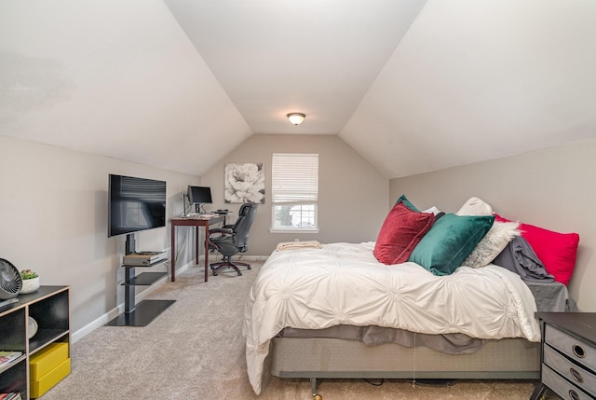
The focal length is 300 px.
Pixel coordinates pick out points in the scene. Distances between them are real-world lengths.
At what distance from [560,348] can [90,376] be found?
269 cm

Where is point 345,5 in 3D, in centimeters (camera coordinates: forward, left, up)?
(179, -28, 115)

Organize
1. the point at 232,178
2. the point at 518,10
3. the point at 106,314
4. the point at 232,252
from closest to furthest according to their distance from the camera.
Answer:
the point at 518,10
the point at 106,314
the point at 232,252
the point at 232,178

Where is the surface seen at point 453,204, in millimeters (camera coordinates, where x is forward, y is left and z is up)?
(3398, -1739, -52)

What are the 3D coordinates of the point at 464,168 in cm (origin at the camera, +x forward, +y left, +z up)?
(319, -175, 33)

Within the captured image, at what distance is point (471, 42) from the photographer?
5.82ft

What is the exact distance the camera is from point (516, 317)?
5.72 ft

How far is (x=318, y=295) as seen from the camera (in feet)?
5.83

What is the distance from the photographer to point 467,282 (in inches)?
71.1

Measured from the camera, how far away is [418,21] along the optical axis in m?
1.92

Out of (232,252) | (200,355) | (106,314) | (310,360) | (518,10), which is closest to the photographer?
(518,10)

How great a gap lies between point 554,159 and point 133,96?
3070mm

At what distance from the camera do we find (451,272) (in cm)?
193

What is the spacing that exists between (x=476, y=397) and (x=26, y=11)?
3.03m

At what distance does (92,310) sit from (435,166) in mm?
3868

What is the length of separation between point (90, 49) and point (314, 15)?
1.32 m

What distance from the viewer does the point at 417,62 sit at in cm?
226

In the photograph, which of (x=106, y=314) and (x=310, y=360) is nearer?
(x=310, y=360)

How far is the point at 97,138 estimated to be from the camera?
97.4 inches

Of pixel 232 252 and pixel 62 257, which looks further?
pixel 232 252

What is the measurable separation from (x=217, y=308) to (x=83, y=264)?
1.30 m

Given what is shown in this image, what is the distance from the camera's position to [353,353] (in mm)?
1797

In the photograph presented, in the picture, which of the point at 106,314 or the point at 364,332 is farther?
the point at 106,314
